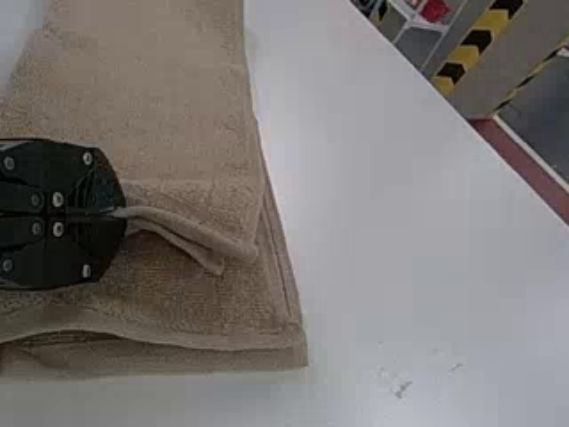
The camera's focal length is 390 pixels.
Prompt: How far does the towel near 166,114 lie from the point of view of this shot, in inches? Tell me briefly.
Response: In this image, the depth of the towel near 166,114 is roughly 11.1 in.

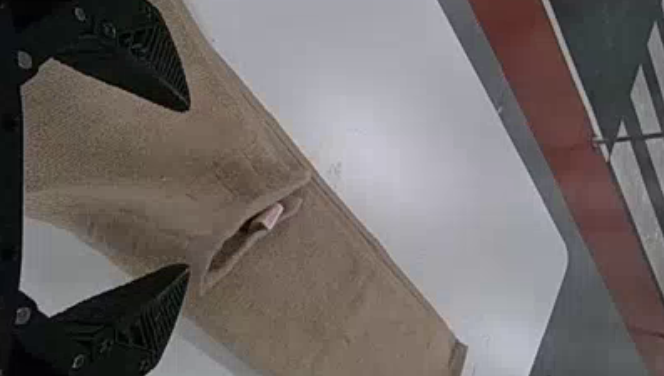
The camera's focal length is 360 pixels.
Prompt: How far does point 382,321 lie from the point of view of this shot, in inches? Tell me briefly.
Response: In this image, the depth of point 382,321 is roughly 15.4 in.

